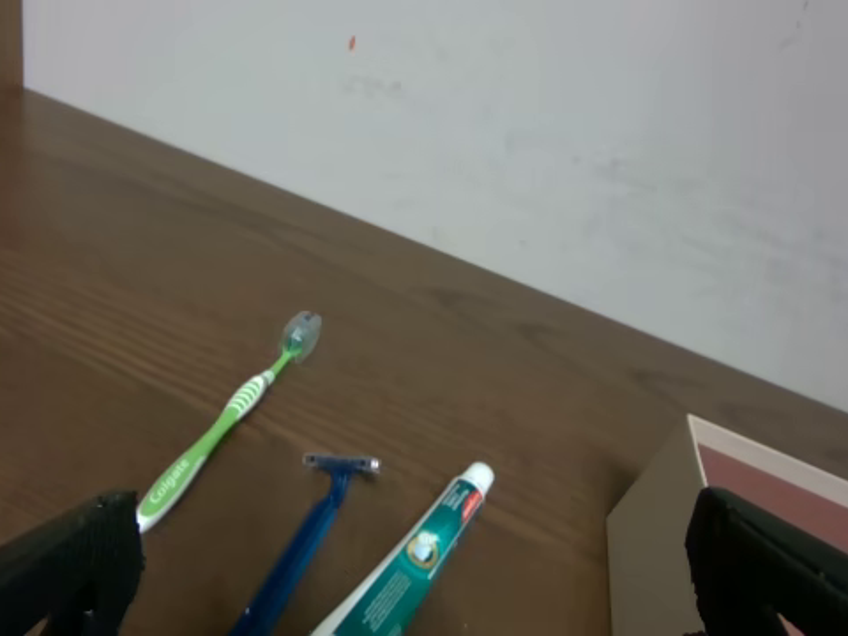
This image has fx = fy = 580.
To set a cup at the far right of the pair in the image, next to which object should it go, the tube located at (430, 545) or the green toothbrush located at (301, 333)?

The tube

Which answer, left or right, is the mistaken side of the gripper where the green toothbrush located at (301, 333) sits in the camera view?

Right

